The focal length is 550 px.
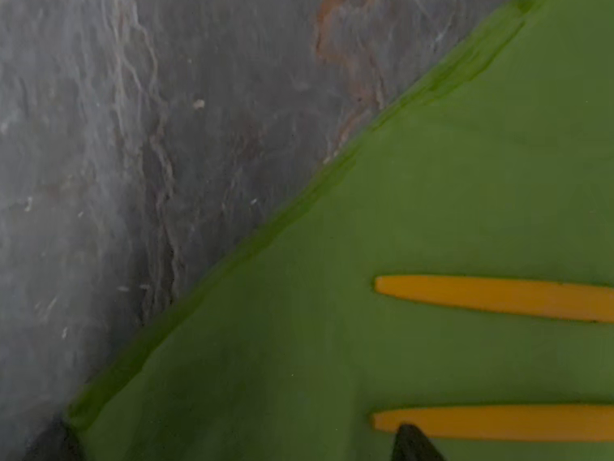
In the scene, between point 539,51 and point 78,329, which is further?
point 539,51

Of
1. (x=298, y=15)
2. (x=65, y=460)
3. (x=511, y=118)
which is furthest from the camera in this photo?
(x=511, y=118)

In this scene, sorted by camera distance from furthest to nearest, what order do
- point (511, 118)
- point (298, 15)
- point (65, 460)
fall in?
point (511, 118) → point (298, 15) → point (65, 460)

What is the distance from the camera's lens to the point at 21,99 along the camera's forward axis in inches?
3.46

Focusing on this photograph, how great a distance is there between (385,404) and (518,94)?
74 millimetres

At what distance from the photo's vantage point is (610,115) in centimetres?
15.4

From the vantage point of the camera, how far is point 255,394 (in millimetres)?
116

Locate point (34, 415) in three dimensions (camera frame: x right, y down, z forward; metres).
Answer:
(-0.049, 0.031, 0.097)

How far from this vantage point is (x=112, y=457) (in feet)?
0.33

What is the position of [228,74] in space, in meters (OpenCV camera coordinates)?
(-0.016, -0.030, 0.106)

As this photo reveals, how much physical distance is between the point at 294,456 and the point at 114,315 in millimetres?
48

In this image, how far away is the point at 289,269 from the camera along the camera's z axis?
0.12 metres

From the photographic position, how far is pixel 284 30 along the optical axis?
111 mm

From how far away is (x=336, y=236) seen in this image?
0.395 ft

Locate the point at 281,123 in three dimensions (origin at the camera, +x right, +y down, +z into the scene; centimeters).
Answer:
(-0.6, -2.1, 11.4)

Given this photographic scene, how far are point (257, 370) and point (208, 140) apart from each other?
1.76 inches

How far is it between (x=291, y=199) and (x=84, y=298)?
4.5 cm

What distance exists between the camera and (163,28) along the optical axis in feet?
0.32

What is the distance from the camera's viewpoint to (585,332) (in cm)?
16.0

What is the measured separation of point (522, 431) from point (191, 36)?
0.12 metres

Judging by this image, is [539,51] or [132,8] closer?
[132,8]

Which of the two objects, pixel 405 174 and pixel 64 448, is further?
pixel 405 174
